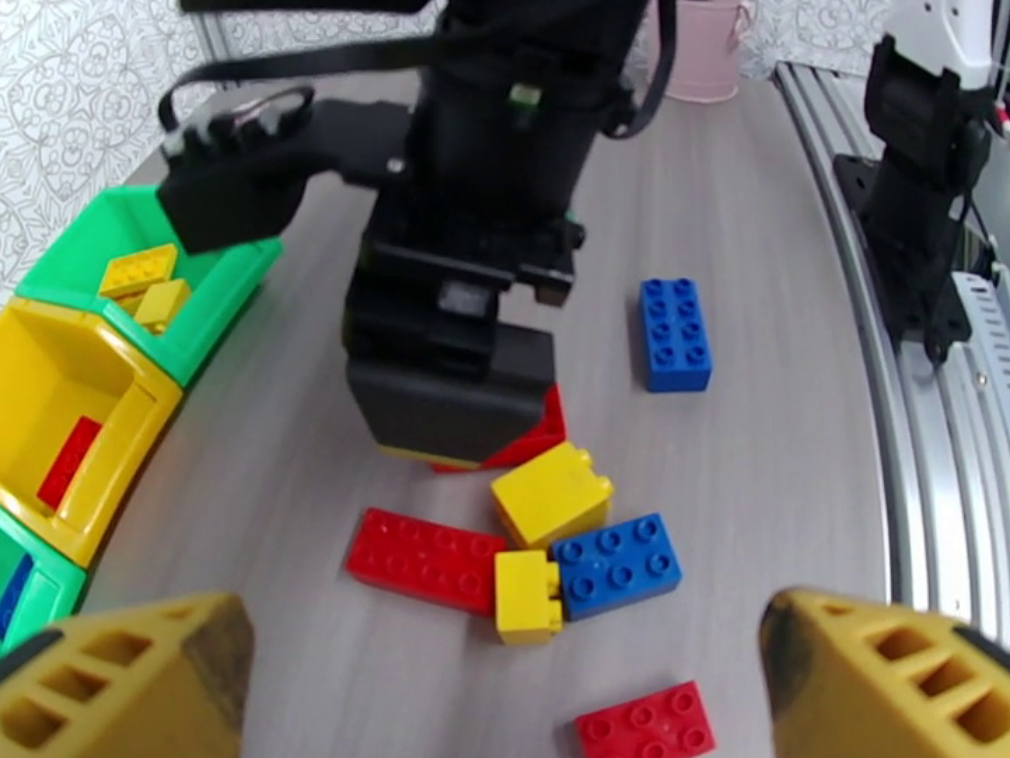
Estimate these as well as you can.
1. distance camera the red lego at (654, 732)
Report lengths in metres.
~0.174 m
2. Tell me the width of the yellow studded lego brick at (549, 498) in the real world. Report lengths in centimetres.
~4.1 cm
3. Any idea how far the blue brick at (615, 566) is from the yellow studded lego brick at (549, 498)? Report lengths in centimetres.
~3.9 cm
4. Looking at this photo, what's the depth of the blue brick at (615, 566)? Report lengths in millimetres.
~217 mm
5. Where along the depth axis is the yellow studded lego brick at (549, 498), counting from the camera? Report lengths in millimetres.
~230 mm
